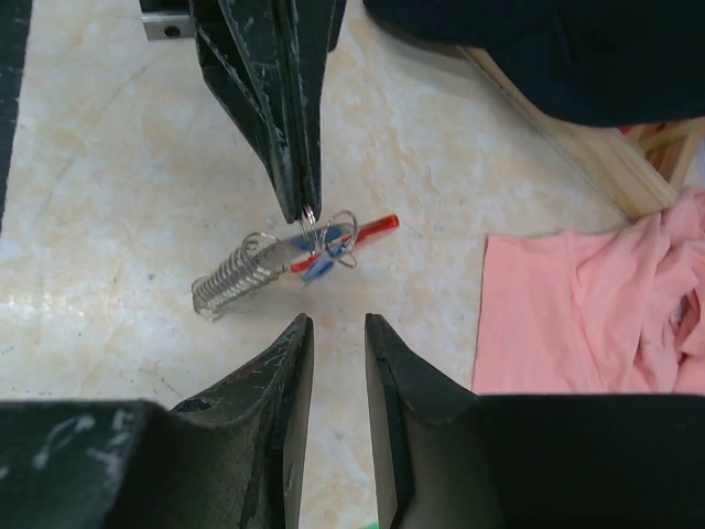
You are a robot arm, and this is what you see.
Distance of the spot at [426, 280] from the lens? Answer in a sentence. I'd say 362 millimetres.
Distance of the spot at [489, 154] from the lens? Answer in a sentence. I'd say 413 millimetres.
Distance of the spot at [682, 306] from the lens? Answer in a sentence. I'd say 435 millimetres.
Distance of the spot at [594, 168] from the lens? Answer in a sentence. I'd say 439 millimetres.
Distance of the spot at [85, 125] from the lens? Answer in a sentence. I'd say 286 millimetres.
